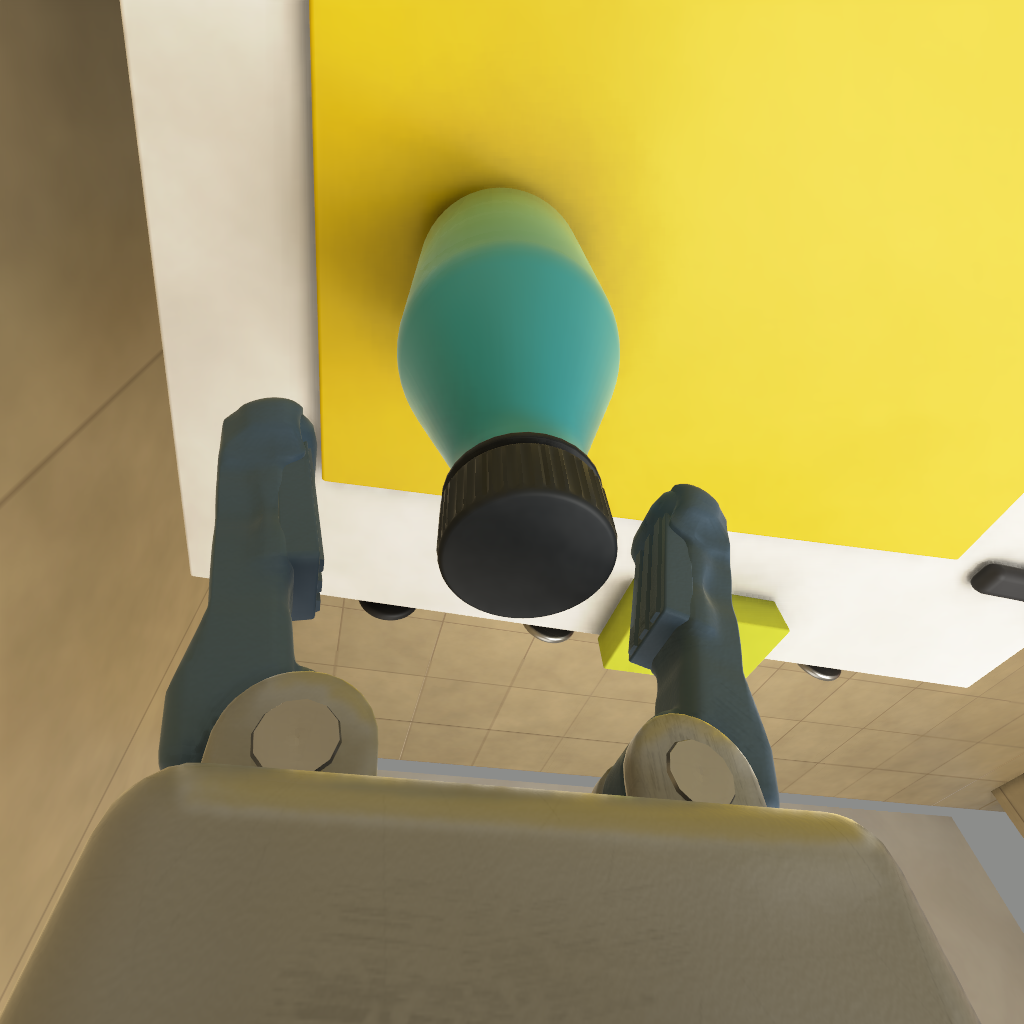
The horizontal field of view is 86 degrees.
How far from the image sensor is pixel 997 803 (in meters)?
2.818

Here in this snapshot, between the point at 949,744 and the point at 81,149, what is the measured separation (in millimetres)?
3219

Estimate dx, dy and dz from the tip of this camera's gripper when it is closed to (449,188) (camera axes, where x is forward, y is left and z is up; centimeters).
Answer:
(7.6, 1.7, 11.0)

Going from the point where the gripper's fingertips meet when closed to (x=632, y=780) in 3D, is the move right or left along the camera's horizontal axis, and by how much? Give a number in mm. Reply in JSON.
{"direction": "right", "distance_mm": 20}

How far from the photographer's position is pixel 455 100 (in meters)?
0.182

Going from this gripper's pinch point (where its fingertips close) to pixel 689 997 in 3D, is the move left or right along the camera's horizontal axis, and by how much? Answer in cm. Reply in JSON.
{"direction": "right", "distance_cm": 1.8}

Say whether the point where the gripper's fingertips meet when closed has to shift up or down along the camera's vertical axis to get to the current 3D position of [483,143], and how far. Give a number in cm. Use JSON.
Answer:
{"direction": "up", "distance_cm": 12.1}

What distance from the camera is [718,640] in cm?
9.4

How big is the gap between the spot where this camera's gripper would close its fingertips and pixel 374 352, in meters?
0.140

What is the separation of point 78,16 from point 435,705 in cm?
191.8

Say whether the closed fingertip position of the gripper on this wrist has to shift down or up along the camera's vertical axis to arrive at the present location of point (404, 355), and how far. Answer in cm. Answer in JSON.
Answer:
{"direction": "up", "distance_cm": 3.4}

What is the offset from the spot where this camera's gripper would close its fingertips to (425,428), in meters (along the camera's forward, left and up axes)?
(0.018, 0.017, 0.015)

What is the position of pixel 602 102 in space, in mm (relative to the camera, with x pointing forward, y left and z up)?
(184, -30, 137)

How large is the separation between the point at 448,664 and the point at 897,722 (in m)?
1.850

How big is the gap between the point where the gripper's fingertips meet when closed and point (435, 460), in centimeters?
15.5

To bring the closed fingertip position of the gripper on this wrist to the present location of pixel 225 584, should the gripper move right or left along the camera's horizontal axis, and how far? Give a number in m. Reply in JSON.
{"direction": "left", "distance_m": 0.034}

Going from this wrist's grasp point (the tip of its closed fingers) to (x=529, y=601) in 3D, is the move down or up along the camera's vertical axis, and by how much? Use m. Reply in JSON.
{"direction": "down", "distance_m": 0.023}

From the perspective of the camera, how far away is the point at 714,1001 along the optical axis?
40 mm

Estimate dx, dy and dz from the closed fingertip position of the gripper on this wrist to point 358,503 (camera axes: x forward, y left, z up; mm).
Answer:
(181, 80, -2)

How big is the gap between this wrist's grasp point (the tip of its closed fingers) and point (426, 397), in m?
0.027
